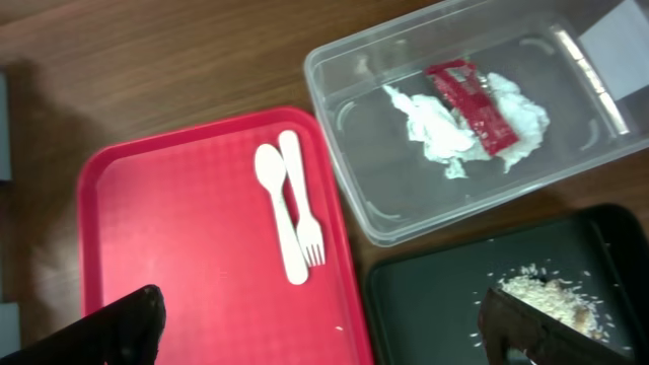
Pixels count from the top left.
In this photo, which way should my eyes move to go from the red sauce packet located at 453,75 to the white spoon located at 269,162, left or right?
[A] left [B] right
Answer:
[A]
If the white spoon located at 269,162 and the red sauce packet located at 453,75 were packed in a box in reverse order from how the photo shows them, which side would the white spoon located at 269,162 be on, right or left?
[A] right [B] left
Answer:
[A]
